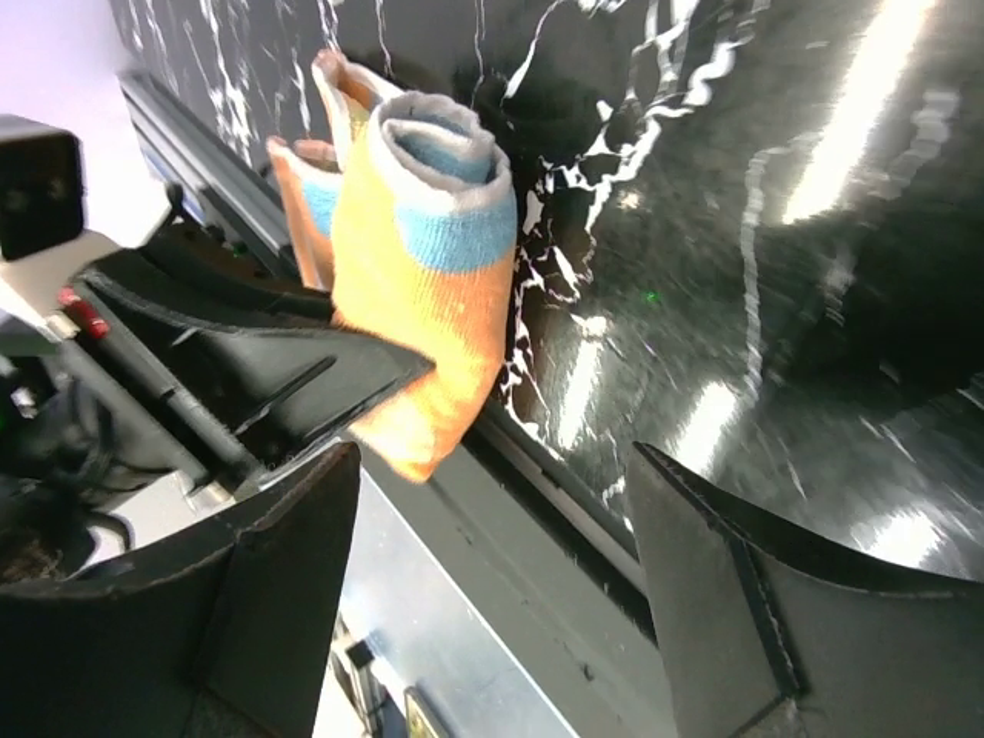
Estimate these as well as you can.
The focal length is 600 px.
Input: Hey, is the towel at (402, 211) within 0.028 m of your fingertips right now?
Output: No.
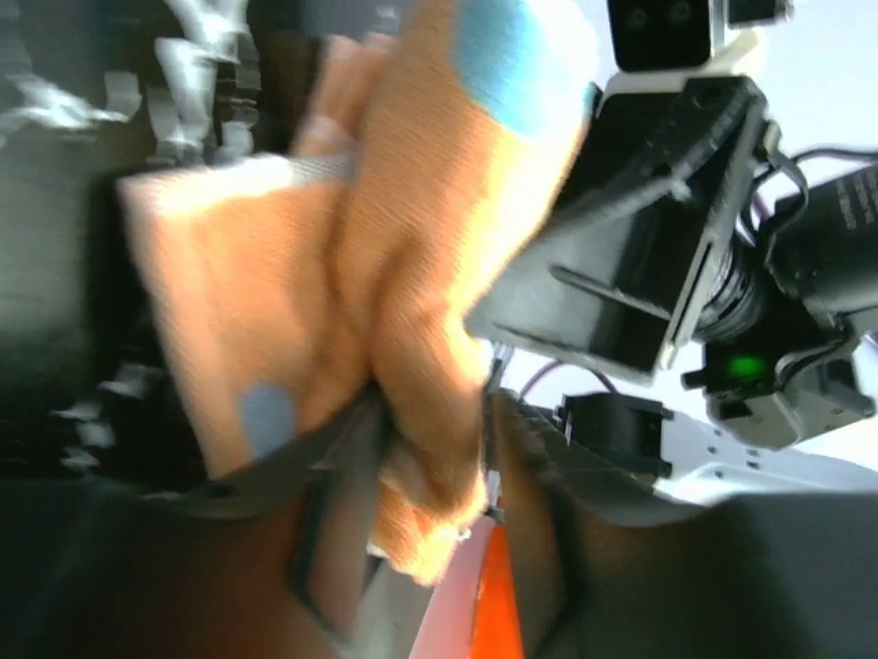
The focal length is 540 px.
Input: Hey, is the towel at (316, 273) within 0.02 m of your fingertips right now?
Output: No.
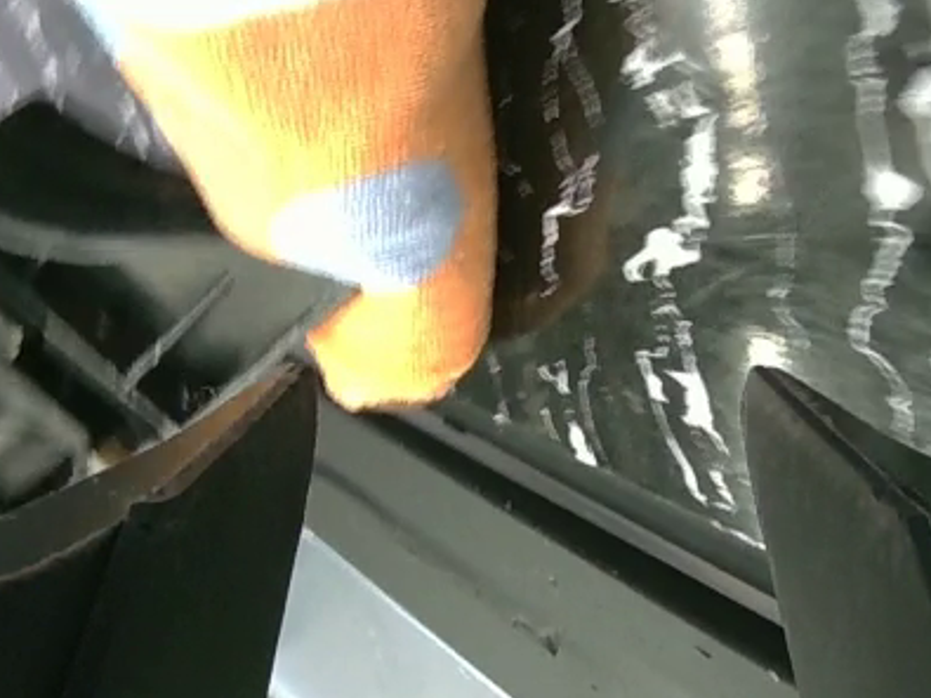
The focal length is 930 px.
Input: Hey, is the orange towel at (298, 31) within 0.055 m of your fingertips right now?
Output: No.
